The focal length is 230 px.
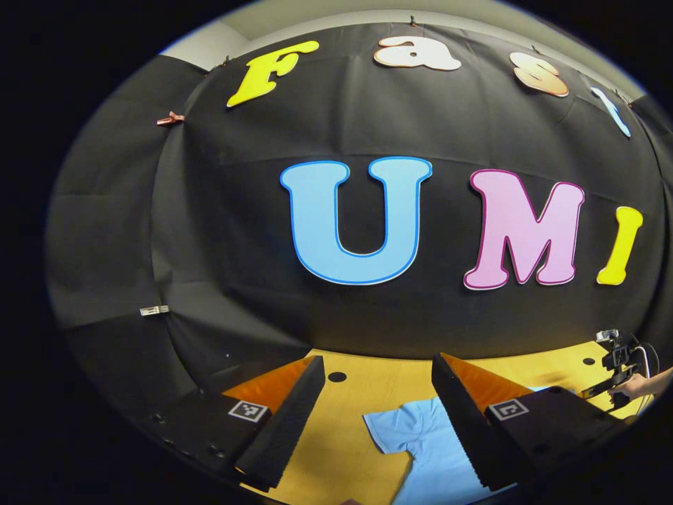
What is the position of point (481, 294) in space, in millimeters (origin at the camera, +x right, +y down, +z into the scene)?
(330, 110, 427)

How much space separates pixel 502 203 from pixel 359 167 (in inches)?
12.50

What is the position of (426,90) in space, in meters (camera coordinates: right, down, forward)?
(0.178, -0.427, 0.351)

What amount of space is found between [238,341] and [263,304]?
211 millimetres

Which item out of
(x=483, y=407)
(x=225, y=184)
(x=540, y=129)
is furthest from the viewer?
(x=225, y=184)

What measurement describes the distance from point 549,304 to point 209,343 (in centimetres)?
102.1

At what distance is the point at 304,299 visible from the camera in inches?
22.10

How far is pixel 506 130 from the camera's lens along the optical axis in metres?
0.32

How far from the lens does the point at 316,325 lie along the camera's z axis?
1.935ft

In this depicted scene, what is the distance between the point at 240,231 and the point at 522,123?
0.78 meters

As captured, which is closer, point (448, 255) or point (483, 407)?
point (483, 407)

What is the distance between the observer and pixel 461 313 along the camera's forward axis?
457 mm

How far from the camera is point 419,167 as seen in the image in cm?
40.0

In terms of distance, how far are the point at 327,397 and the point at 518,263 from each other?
59.9 cm

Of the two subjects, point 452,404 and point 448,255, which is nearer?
point 452,404

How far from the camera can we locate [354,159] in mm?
438

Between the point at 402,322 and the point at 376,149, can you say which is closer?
the point at 376,149

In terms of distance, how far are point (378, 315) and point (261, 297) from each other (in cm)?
32.7

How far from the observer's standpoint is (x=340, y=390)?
19.38 inches

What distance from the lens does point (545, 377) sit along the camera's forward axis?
319mm

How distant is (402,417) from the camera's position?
359 millimetres

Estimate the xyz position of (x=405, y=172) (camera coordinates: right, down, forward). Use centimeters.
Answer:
(13.3, -18.6, 41.0)

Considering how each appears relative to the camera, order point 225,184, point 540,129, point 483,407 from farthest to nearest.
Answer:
point 225,184 → point 540,129 → point 483,407
